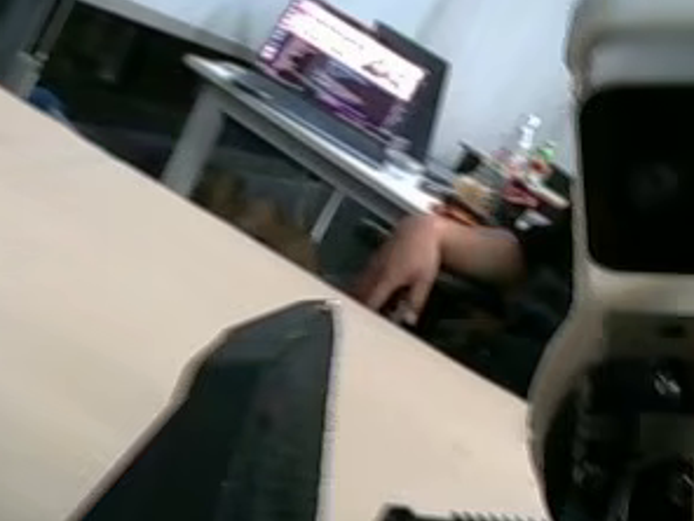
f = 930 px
[request] what is distance of point [172, 198] to the camera
Answer in inches.
[reply] about 24.2 inches
[request] Verify: point [645, 292] has smaller depth from the camera than point [144, 451].
[reply] no
[request] Are the camera and point [200, 414] less than 1 inch apart?
[reply] no
[request] Estimate the distance from the camera to point [275, 393]. Answer in inches.
[reply] about 3.1 inches
[request] How far does point [245, 362] lie from the point of view of this shot? Answer in inches.
[reply] about 3.2 inches
